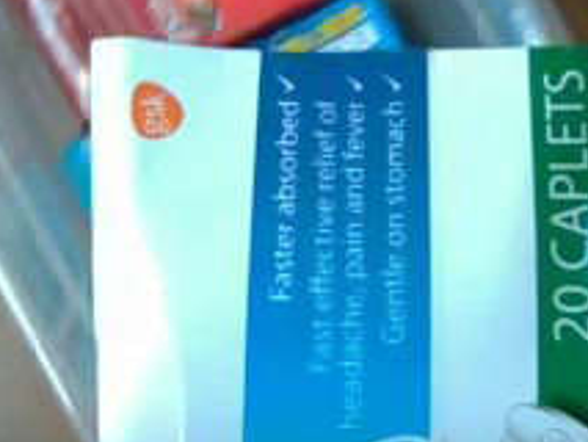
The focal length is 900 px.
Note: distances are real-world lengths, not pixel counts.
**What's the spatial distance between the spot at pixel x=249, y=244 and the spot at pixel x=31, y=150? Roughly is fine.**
Roughly 23 cm in a straight line.

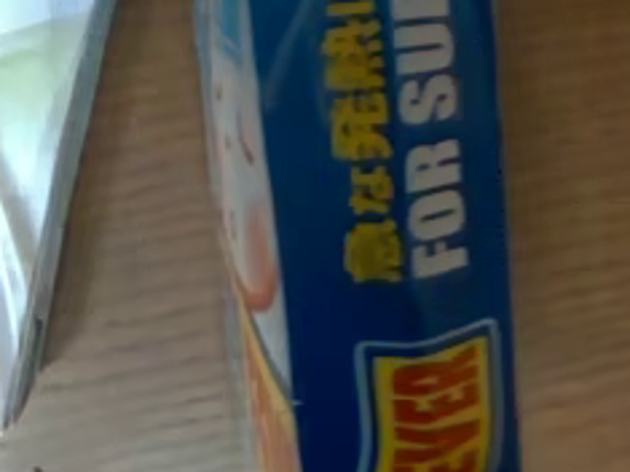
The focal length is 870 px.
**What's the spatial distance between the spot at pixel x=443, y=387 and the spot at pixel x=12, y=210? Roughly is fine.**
Roughly 10 cm in a straight line.

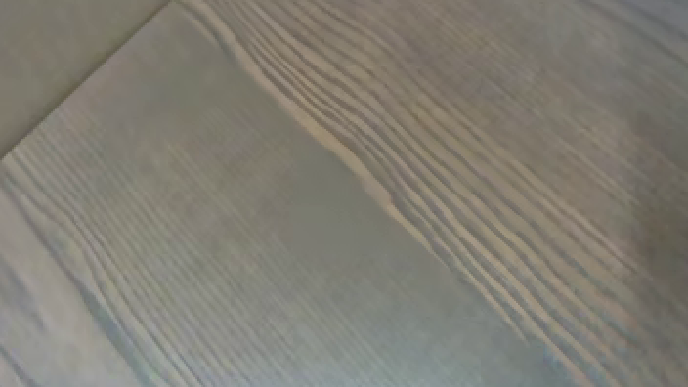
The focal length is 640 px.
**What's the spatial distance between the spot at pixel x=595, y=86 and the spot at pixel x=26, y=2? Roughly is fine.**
Roughly 38 cm in a straight line.

